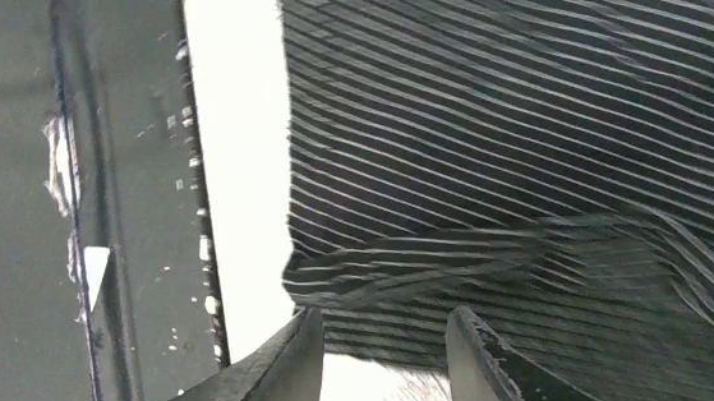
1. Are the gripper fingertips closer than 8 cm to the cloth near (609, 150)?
Nope.
